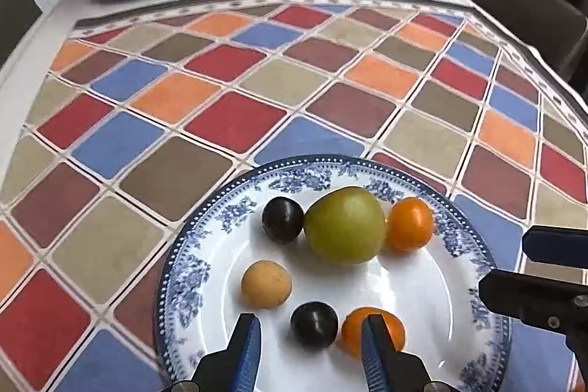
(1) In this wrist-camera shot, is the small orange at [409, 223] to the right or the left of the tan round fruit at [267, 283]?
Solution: right
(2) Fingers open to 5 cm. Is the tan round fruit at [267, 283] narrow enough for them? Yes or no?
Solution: yes
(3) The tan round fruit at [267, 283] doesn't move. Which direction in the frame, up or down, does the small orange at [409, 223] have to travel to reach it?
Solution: down
